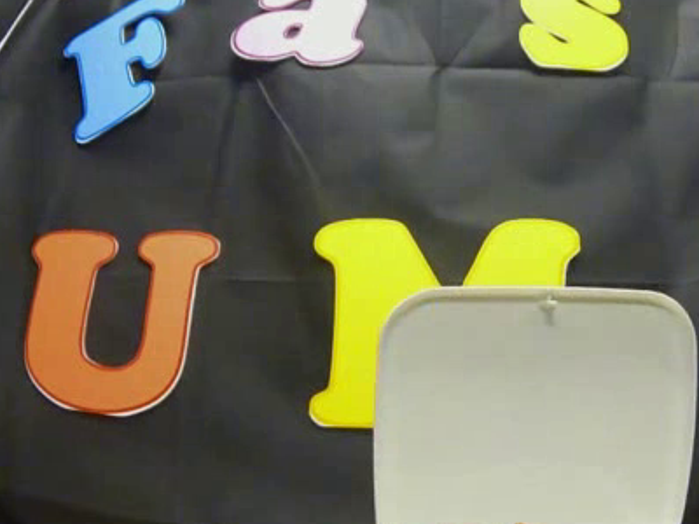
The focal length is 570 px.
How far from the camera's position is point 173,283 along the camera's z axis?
0.674 m

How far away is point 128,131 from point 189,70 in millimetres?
138

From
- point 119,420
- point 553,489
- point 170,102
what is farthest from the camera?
point 170,102

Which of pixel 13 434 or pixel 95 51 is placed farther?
pixel 95 51

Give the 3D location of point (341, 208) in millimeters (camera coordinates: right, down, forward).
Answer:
(-11, -74, 682)

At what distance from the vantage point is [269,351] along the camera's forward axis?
63.3 centimetres

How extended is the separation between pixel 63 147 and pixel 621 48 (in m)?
0.864

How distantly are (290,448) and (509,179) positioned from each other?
1.485 ft

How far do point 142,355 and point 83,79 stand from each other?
0.526m

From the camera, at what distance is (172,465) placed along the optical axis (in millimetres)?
599

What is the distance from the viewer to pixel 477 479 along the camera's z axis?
0.859ft

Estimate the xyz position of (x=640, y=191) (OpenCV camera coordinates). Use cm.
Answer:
(37.0, -11.0, 64.5)

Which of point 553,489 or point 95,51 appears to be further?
point 95,51

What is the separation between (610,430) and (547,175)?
485mm

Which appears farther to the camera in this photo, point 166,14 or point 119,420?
point 166,14

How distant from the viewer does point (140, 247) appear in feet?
2.289

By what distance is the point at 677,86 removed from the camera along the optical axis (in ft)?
2.279

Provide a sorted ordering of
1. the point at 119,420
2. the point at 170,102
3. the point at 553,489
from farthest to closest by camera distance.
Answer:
the point at 170,102 → the point at 119,420 → the point at 553,489

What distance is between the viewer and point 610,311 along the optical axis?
0.861 feet

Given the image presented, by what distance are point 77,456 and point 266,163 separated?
1.611 feet

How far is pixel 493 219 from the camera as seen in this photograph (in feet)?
2.143

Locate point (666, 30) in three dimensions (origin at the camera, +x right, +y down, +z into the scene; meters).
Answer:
(0.490, -0.444, 0.729)

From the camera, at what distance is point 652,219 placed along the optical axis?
24.75 inches
